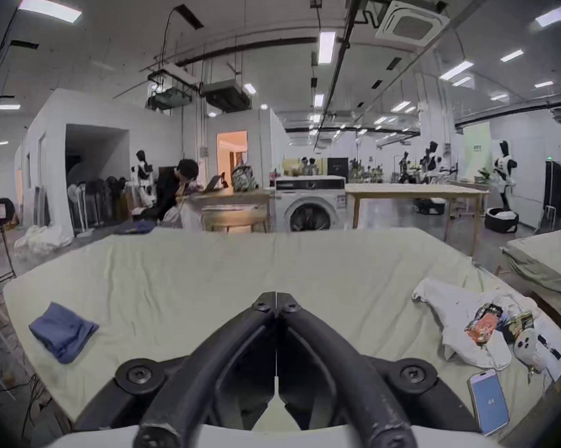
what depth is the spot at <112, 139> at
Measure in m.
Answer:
3.84 metres
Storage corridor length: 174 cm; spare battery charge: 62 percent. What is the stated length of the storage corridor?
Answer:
The stated length of the storage corridor is 174 cm.
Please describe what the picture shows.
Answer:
The picture shows black robotic gripper arms at the edge of a table covered with a pale cloth, with a folded blue cloth on the left, a white garment and a phone on the right, and a large indoor workspace with a washing machine, a person and several robots in the background.
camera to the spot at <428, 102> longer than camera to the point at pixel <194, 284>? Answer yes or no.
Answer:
yes
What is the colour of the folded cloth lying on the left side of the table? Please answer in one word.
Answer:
Blue
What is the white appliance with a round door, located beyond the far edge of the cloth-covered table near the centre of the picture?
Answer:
A front-loading washing machine
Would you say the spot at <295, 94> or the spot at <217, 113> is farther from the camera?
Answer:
the spot at <295, 94>
